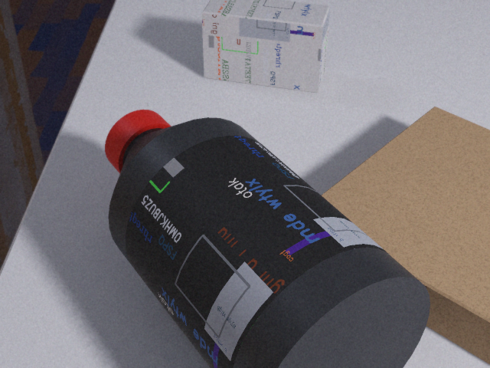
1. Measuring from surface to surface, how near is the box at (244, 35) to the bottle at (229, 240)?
Approximately 9.9 centimeters.
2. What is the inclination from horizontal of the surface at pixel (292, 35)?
Approximately 90 degrees.
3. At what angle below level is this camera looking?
Approximately 39 degrees.
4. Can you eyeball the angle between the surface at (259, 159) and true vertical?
Approximately 68 degrees.
